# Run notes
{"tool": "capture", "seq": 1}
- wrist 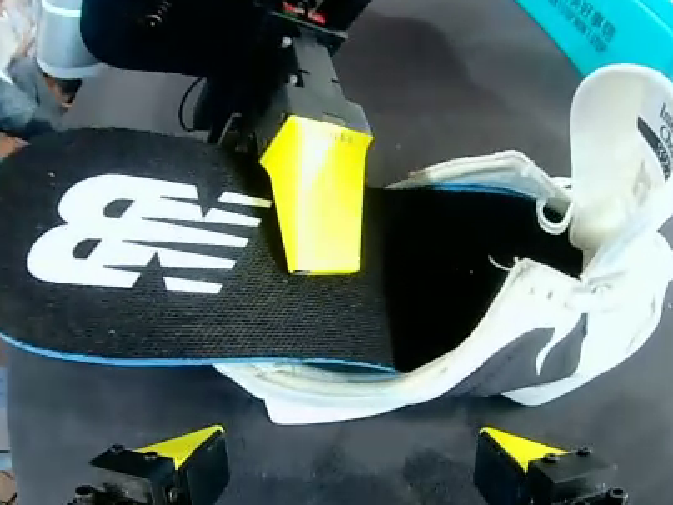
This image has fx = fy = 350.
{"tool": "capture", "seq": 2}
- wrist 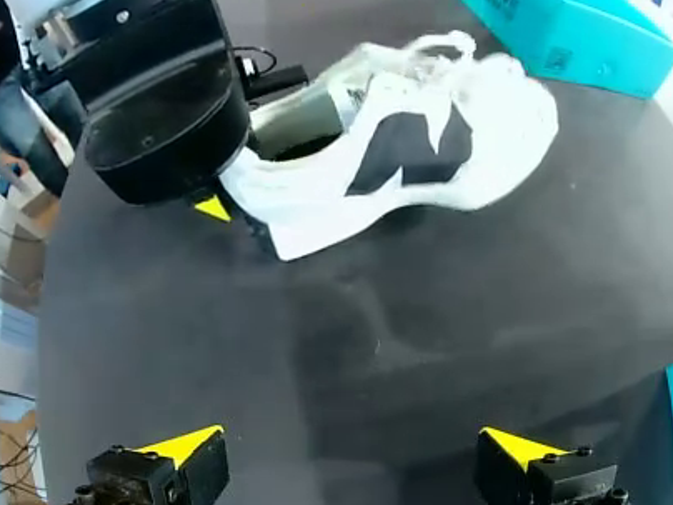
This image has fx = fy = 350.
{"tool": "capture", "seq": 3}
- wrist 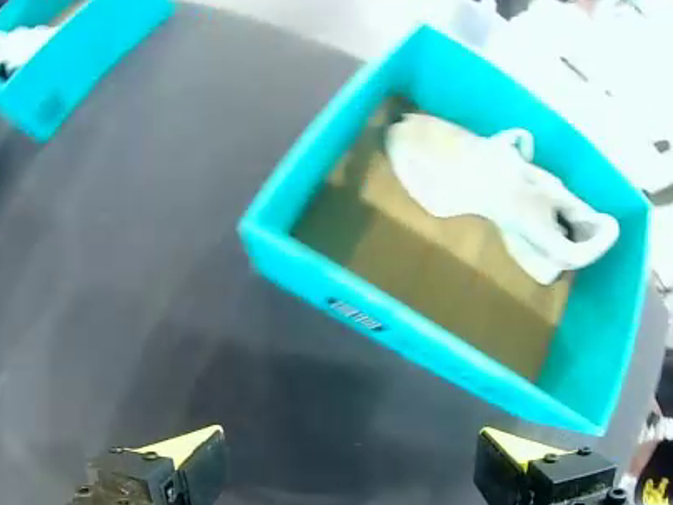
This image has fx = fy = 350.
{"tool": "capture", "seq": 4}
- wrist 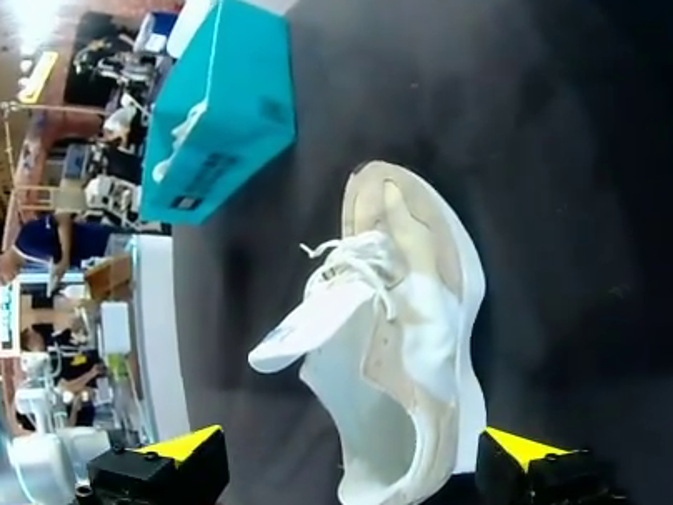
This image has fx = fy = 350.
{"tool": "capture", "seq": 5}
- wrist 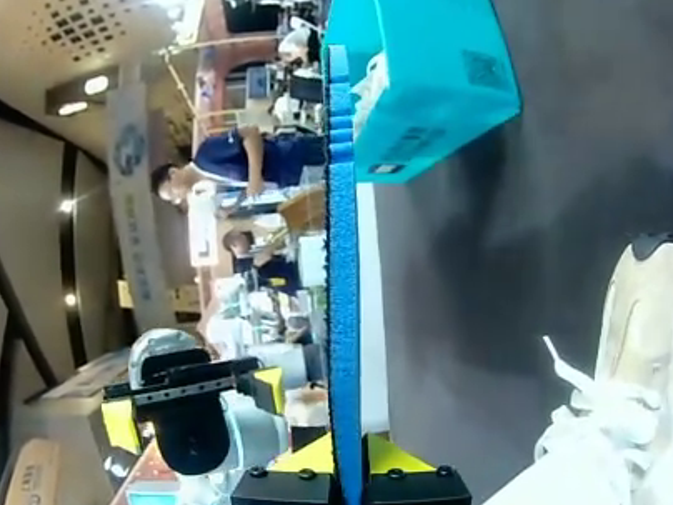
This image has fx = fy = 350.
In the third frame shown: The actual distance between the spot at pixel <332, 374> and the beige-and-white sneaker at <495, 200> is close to 0.248 metres.
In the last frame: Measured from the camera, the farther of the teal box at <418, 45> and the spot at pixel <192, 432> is the teal box at <418, 45>.
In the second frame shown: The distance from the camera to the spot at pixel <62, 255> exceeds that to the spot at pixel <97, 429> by 0.083 metres.
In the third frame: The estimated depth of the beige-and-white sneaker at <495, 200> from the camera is 0.332 metres.
